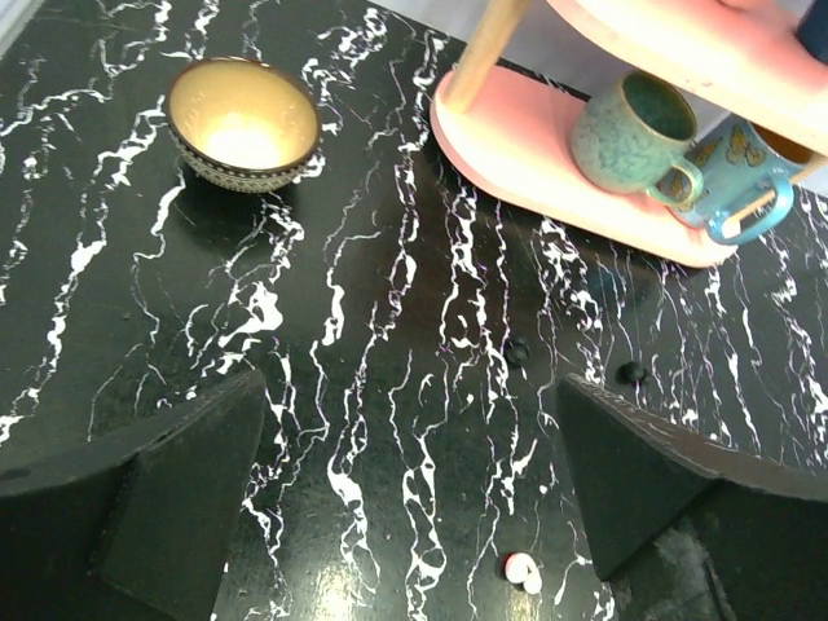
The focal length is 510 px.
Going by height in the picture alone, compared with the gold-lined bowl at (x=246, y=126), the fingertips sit lower.
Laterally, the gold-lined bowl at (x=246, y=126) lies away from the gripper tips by 13.4 cm to the left.
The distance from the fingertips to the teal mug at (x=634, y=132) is 41.7 cm.
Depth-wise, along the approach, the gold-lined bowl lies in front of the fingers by 28.9 cm.
